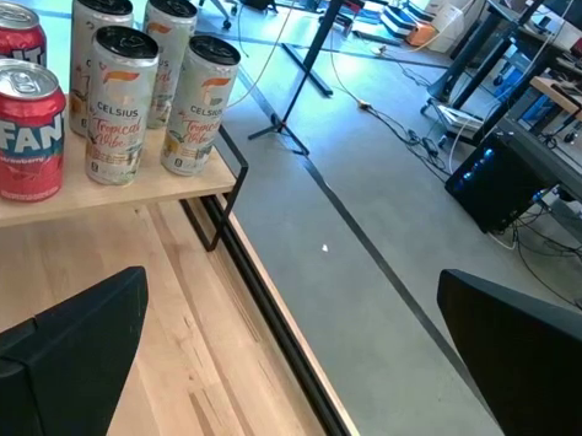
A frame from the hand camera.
**Question:** With image x growing to the right, if the target is the red can @ (5, 36) and the gripper is at the dark-topped can @ (125, 48), is the error (target x minus gripper x) positive or negative?
(A) positive (B) negative
**Answer:** (B) negative

**Question:** Which direction should a lid resting on the dark-topped can @ (125, 48) be shifted in the image to cover the red can @ (5, 36) instead, left or right?
(A) left (B) right
**Answer:** (A) left

